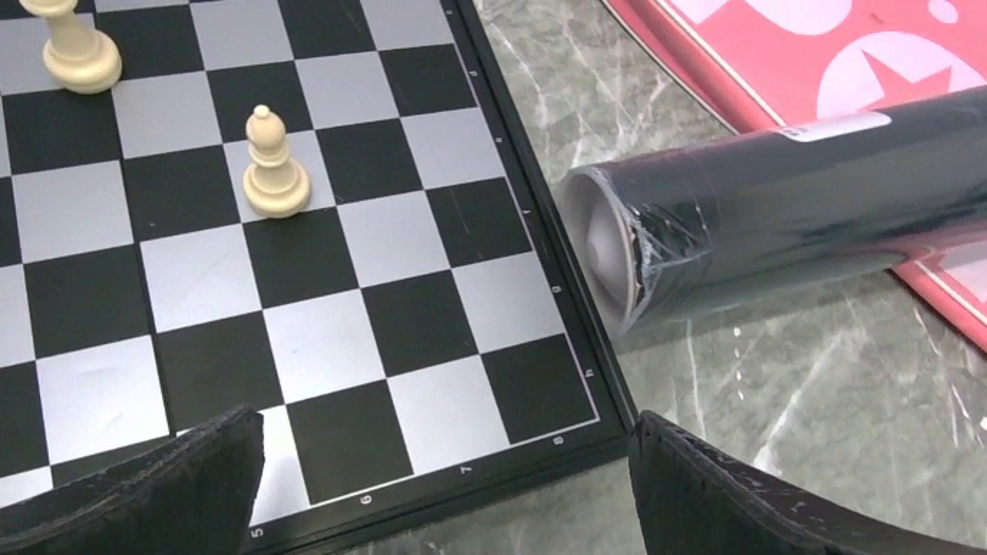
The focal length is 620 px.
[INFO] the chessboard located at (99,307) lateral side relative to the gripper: left
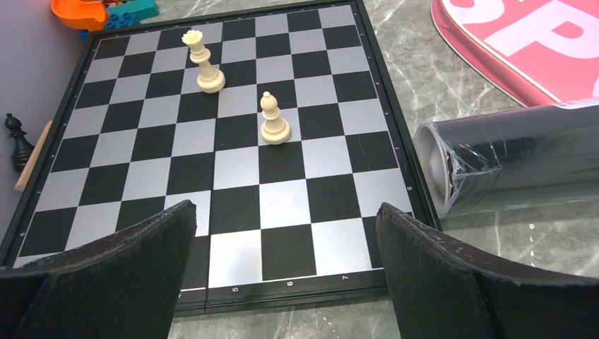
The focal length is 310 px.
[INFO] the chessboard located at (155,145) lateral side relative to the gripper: left
